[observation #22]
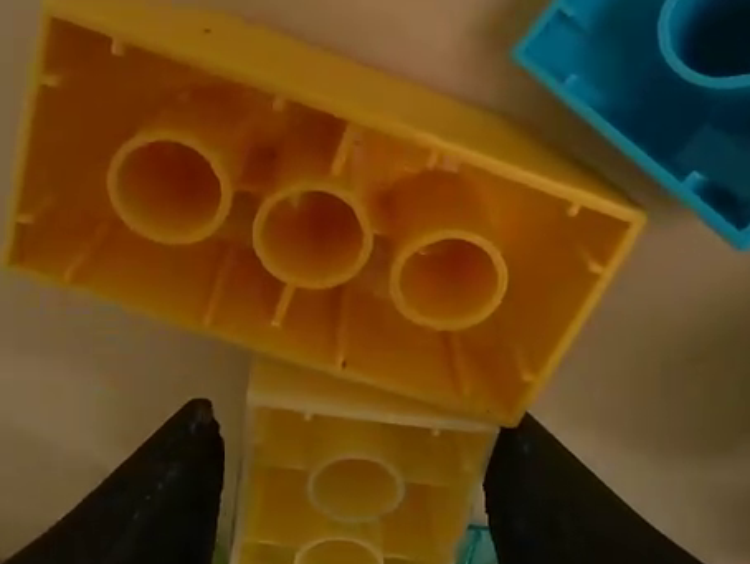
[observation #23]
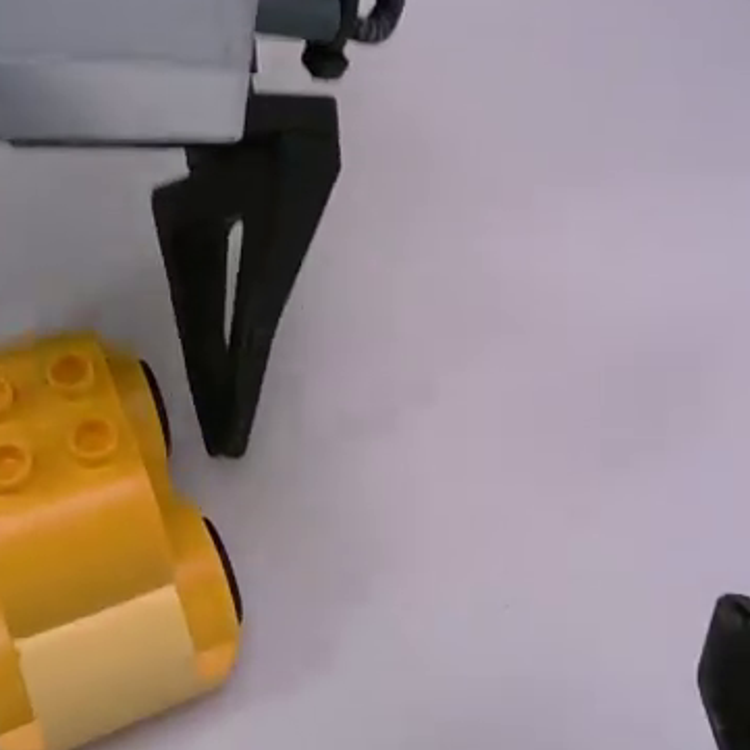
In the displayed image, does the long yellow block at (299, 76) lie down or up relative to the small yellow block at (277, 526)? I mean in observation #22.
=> up
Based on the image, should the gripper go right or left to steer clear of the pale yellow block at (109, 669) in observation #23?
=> right
